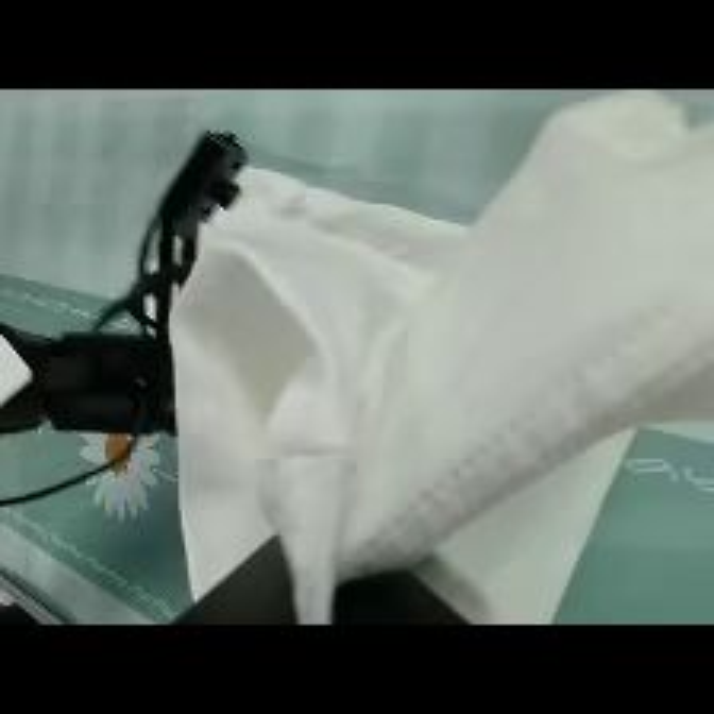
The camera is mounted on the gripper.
Input: Looking at this photo, what's the depth of the spot at 36,253? (Unit: centimeters) Roughly is fine. Number only.
Output: 74
Input: Looking at this photo, what's the depth of the spot at 473,211? (Unit: centimeters) Roughly is fine. Number only.
Output: 42
Input: Looking at this photo, what's the depth of the spot at 30,572? (Unit: centimeters) Roughly is fine. Number only.
Output: 78
Input: Looking at this photo, what's the depth of the spot at 623,575? (Unit: centimeters) Roughly is fine. Number only.
Output: 38
Input: Looking at this photo, what's the depth of the spot at 74,447? (Unit: centimeters) Roughly is fine. Number only.
Output: 71
Input: Looking at this photo, what's the depth of the spot at 81,129? (Unit: centimeters) Roughly is fine. Number only.
Output: 68
